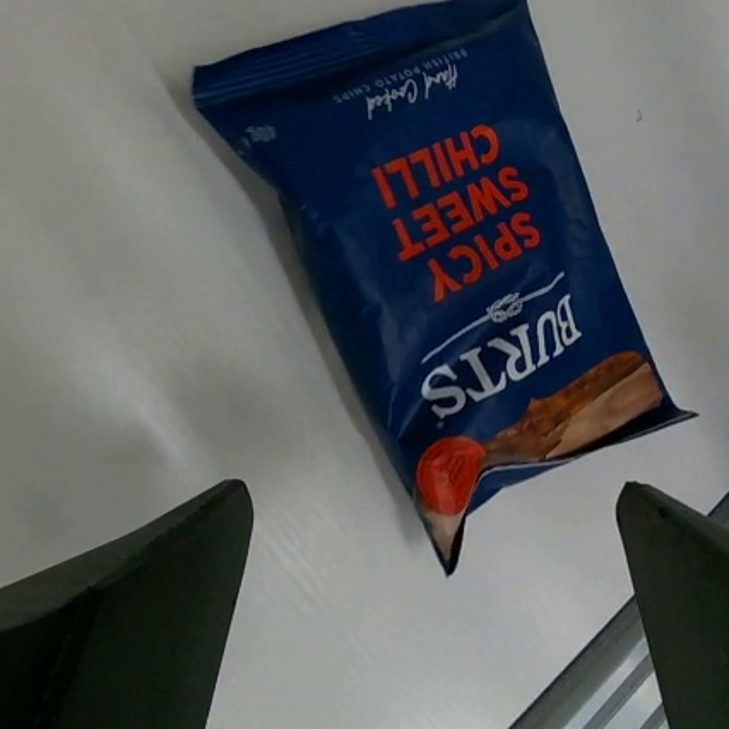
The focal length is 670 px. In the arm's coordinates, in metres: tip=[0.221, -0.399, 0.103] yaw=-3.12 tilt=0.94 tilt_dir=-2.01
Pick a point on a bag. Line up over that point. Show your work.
Bag: at (404, 129)
Where the gripper would land: (301, 457)
Offset right in the image ≈ 0.024 m
Offset up in the image ≈ 0.107 m
Image right, in the arm's axes = (cos(yaw), sin(yaw)) = (cos(-3.12), sin(-3.12)) = (-1.000, -0.022)
Image up, in the arm's axes = (-sin(yaw), cos(yaw)) = (0.022, -1.000)
Move = offset right · image right + offset up · image up = 0.024 · (-1.000, -0.022) + 0.107 · (0.022, -1.000) = (-0.022, -0.108) m
Goal = tip + move = (0.221, -0.399) + (-0.022, -0.108) = (0.199, -0.507) m
Distance to move = √((-0.022)² + (-0.108)²) = 0.110 m
Lined up to begin with (within 0.02 m)? 0.110 ≥ 0.02, so no
